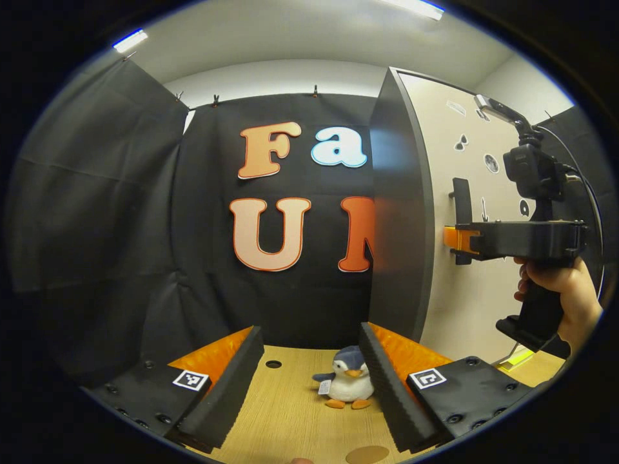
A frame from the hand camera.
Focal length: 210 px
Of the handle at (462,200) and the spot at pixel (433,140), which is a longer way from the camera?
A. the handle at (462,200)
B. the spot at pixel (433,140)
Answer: B
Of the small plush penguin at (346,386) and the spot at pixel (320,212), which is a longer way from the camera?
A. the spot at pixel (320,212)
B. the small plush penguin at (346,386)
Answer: A
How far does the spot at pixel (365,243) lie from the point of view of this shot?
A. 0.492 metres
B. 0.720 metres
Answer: B
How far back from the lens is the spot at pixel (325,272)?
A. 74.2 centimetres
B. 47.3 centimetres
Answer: A
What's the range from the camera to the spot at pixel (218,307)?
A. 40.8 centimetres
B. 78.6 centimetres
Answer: B
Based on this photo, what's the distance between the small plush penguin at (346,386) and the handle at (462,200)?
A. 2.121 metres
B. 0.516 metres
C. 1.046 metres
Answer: B
